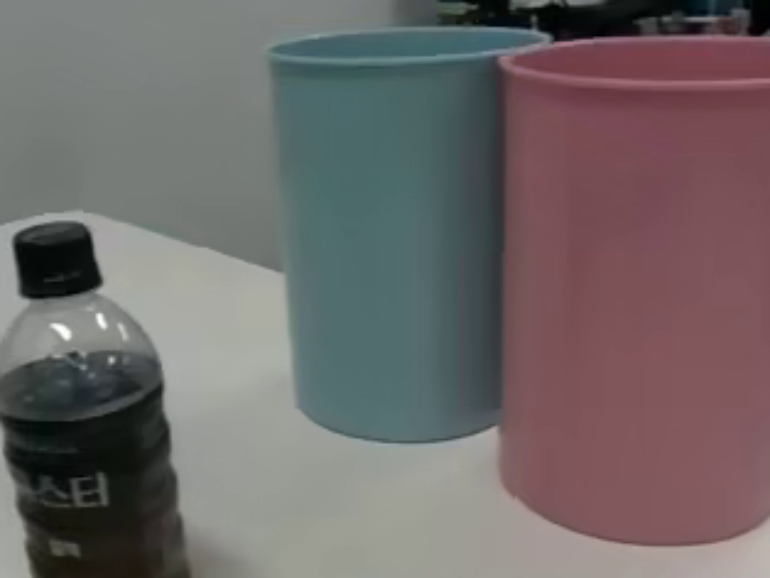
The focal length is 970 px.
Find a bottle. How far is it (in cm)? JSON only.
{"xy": [91, 444], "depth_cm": 36.8}
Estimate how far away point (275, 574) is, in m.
0.469
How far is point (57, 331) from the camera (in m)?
0.367
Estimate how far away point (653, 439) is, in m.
0.449
